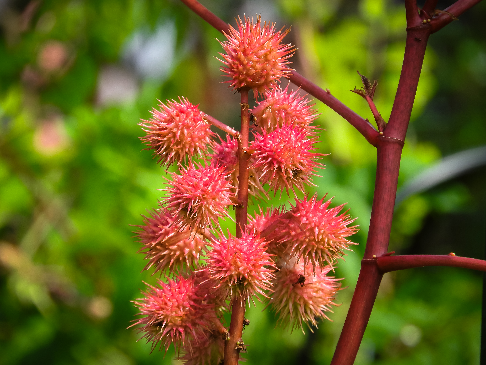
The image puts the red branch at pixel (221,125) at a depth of 223 millimetres.
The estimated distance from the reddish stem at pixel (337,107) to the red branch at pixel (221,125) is 40 millimetres.
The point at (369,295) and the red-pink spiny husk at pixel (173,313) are 66 millimetres apart.
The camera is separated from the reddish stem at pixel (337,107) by 226 millimetres.
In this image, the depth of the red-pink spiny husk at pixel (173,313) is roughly 218 millimetres.
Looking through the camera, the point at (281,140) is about 211 millimetres away.
